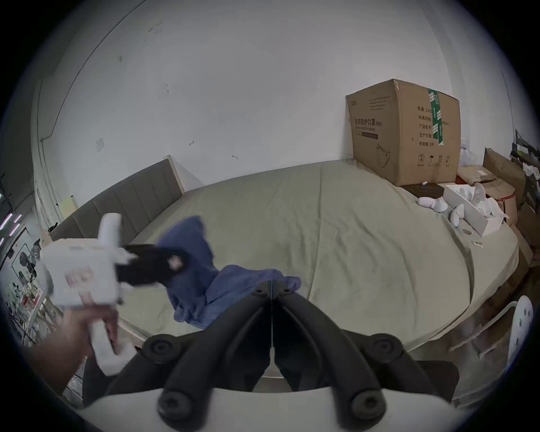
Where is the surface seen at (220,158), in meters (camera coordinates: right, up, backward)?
(-0.401, 0.469, -1.210)

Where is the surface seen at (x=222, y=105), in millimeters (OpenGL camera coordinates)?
(-361, 834, -984)

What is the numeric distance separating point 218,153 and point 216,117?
0.30m

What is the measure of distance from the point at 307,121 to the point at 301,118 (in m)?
0.05

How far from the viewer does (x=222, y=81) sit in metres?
0.88

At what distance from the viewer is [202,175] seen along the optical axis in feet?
4.23

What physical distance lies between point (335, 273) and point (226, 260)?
0.30 metres

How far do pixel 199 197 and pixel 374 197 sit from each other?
1.05 meters

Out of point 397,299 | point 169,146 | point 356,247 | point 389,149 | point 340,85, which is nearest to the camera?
point 397,299

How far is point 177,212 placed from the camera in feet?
3.02

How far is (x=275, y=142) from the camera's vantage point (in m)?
1.12

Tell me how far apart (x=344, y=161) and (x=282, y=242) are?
920 mm

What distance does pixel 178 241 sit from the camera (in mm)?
231

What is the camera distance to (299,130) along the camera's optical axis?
3.482 feet

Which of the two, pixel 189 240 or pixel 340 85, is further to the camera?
pixel 340 85

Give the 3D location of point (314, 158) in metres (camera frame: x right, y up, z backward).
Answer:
(0.346, 0.449, -1.159)

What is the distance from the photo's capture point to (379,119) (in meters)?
0.60

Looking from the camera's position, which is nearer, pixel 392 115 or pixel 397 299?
pixel 397 299

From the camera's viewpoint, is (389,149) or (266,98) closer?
(389,149)

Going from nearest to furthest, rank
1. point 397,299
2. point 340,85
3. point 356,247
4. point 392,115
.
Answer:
point 397,299 → point 356,247 → point 392,115 → point 340,85

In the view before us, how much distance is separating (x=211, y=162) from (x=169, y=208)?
51.2 cm

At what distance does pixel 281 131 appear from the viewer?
42.27 inches

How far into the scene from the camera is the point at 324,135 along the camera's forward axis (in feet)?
3.48
